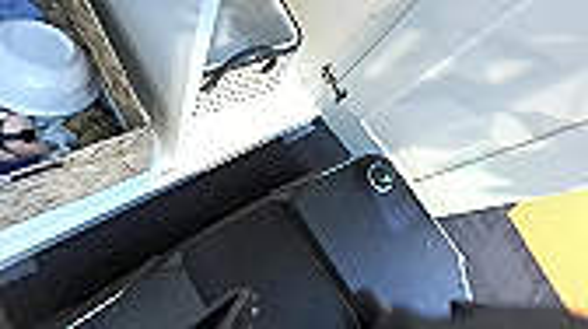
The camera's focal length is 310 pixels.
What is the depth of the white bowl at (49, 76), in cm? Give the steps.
Real size: about 15.3 cm
Edge pixels: (49, 26), (49, 117)
Size in the image = 117 - 26 = 91 px
Distance from the camera = focal length * real size / size in the image = 310 * 15.3 / 91 = 52.1 cm
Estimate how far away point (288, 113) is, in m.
0.82
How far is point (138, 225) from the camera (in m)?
0.67
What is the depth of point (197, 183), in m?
0.75
